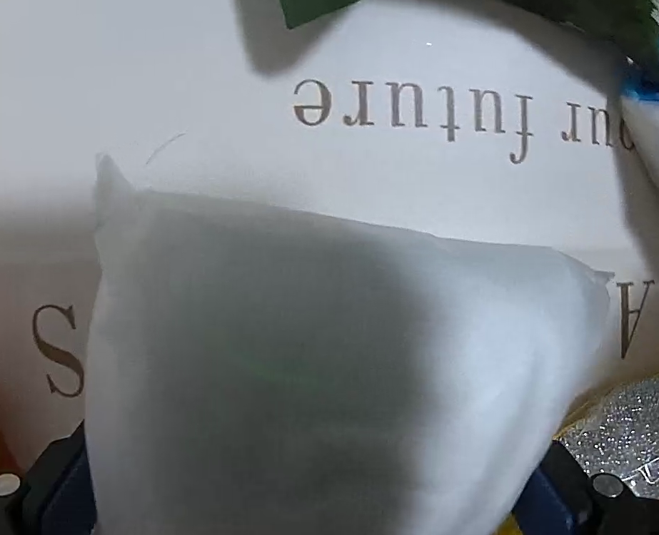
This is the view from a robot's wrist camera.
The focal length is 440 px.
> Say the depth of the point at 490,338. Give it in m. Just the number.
0.073
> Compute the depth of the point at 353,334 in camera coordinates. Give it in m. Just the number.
0.072
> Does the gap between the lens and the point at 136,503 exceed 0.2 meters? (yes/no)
No
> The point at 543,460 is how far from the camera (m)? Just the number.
0.081
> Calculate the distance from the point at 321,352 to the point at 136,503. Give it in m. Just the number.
0.052
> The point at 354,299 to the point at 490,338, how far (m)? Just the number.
0.025
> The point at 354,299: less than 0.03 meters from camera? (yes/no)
No
